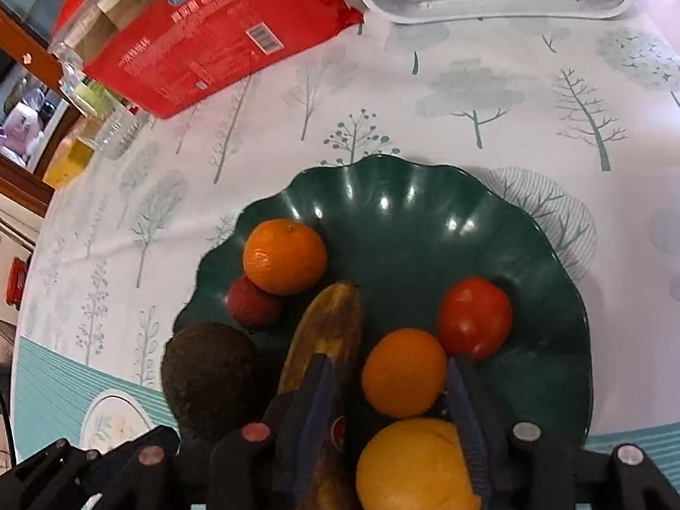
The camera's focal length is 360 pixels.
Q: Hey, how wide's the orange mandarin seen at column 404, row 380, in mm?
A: 35
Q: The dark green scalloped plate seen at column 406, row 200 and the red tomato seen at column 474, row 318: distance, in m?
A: 0.077
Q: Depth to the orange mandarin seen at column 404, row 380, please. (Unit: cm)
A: 13.9
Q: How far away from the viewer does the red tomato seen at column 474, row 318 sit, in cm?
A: 14.9
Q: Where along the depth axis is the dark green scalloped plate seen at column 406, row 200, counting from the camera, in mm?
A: 191
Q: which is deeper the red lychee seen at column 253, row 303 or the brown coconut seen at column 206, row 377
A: red lychee
